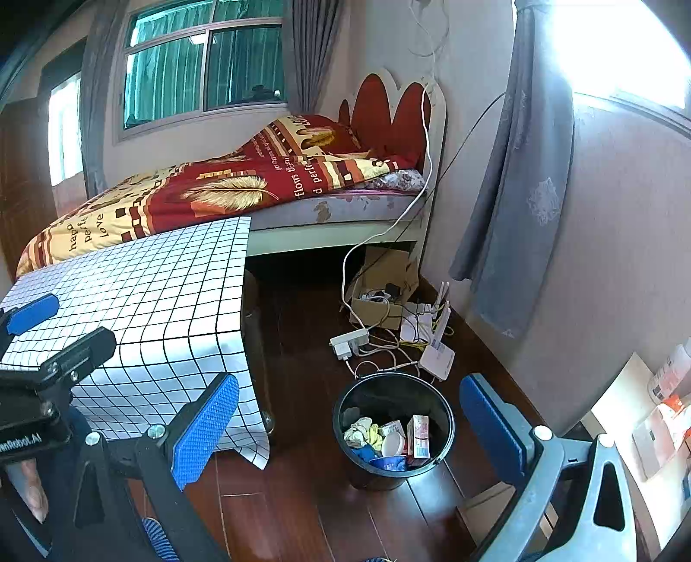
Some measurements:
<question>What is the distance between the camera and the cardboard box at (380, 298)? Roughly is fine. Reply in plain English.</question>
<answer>Maybe 100 cm.</answer>
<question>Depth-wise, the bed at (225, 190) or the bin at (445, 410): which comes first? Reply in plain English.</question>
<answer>The bin is closest.</answer>
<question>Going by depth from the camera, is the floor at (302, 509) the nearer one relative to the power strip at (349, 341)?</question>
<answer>yes</answer>
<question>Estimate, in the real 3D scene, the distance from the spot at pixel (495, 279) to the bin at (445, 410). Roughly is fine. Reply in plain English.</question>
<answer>About 32 cm apart.</answer>
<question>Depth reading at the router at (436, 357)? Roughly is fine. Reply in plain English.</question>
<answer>About 85 cm from the camera.</answer>
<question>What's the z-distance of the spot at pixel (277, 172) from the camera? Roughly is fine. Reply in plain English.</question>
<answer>It's 82 cm away.</answer>
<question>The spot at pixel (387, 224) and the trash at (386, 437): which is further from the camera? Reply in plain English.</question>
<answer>The farther one is the spot at pixel (387, 224).</answer>
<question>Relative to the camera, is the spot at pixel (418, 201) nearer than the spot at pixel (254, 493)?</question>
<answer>no</answer>
